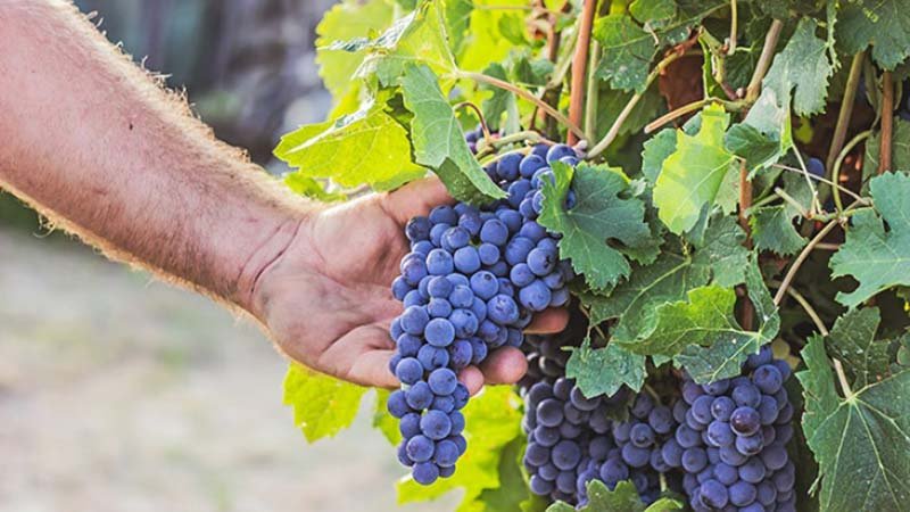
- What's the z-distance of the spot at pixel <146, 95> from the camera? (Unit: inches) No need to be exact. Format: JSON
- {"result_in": 51}
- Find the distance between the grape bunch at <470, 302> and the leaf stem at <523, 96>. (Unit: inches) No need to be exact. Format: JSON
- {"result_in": 6}
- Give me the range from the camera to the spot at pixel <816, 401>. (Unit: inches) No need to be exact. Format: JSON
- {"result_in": 39}
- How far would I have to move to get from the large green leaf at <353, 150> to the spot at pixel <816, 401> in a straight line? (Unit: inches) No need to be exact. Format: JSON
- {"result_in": 12}
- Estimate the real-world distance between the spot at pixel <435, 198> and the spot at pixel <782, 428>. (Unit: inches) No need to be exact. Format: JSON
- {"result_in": 9}
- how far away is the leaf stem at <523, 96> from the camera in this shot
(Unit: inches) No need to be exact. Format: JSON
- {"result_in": 44}
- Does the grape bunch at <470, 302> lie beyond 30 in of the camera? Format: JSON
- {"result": true}
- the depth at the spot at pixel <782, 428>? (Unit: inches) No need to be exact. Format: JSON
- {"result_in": 42}
